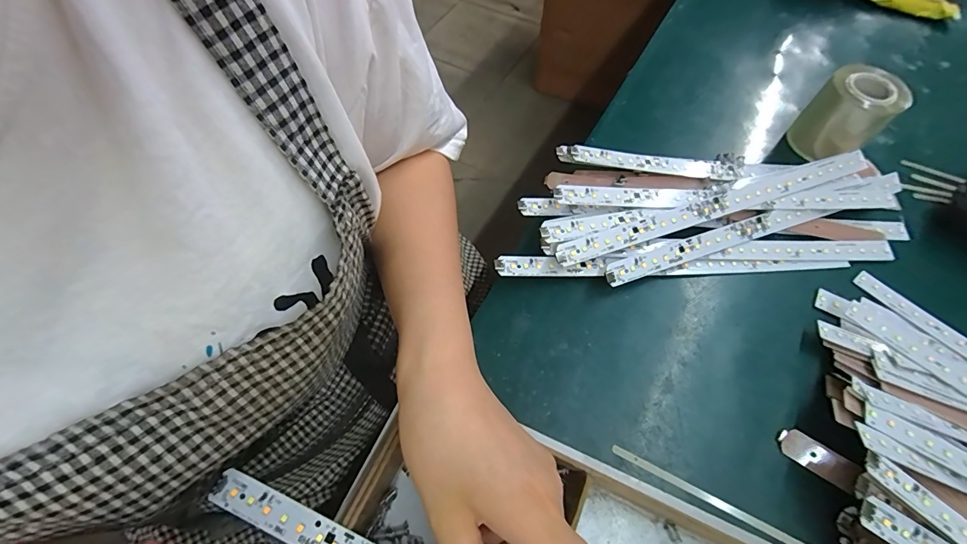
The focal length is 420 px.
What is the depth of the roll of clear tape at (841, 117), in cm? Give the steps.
Opposite edges: (797, 154), (891, 73)
Real size ≈ 11.1 cm
Size in pixels = √((891 - 797)² + (154 - 73)²) = 124 px
Distance = focal length × real size / size in pixels = 420 × 11.1 / 124 = 37.6 cm
